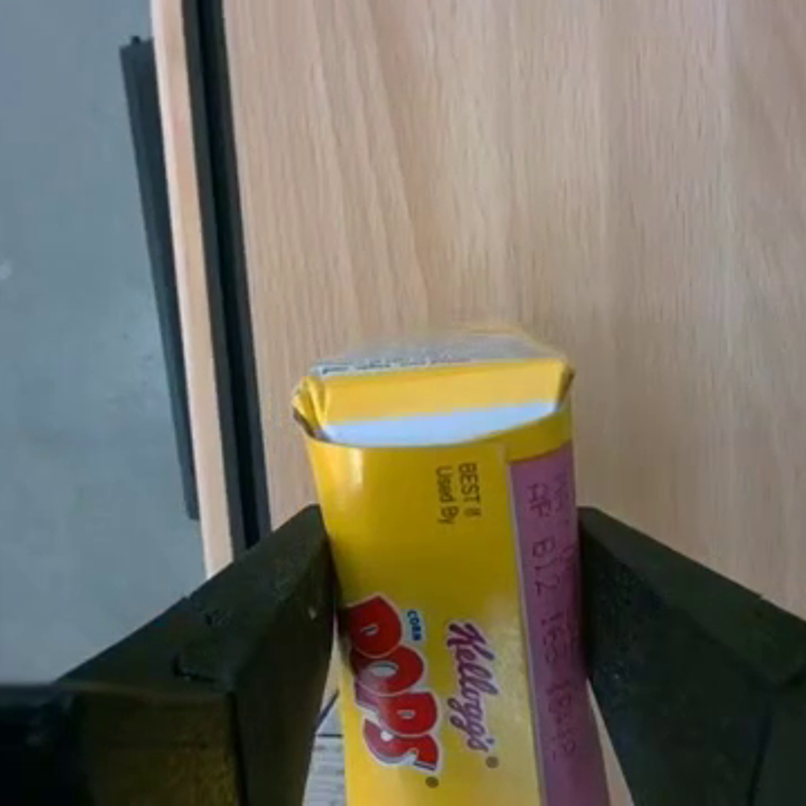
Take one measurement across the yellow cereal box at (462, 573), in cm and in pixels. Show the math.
Physical size: about 3.0 cm
Edge pixels: (340, 584), (576, 564)
Size in the image = sqrt((576 - 340)^2 + (584 - 564)^2) = 237 px
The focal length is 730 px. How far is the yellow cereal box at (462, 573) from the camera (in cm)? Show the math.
Depth = focal length * physical size / size in the image = 730 * 3.0 / 237 = 9.2 cm
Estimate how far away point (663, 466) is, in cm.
21.4
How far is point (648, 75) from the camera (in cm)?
20.1
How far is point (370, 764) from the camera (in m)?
0.09
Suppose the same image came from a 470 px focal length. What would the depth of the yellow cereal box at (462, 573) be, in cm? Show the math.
Depth = focal length * physical size / size in the image = 470 * 3.0 / 237 = 5.9 cm
